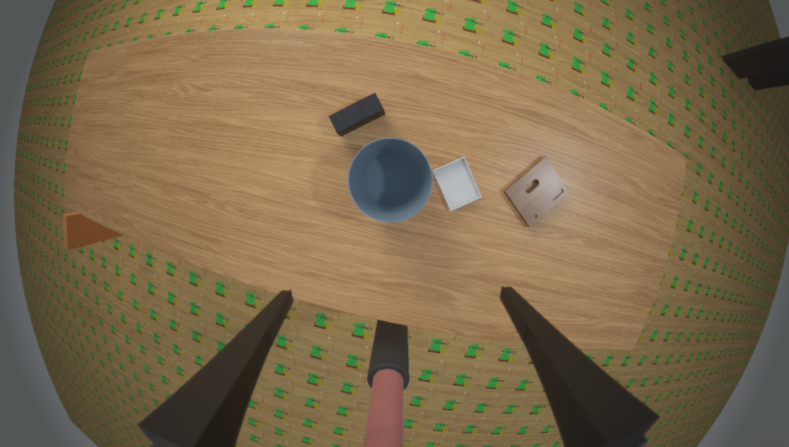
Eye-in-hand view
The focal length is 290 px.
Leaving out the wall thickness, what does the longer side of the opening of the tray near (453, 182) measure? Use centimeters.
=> 7.6
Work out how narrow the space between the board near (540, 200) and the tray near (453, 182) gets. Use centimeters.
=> 4.5
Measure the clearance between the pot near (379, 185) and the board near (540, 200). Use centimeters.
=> 15.2
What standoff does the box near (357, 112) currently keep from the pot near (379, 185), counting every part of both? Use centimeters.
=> 5.6
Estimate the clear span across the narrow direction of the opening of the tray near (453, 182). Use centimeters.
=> 5.9
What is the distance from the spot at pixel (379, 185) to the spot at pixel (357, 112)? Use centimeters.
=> 13.5
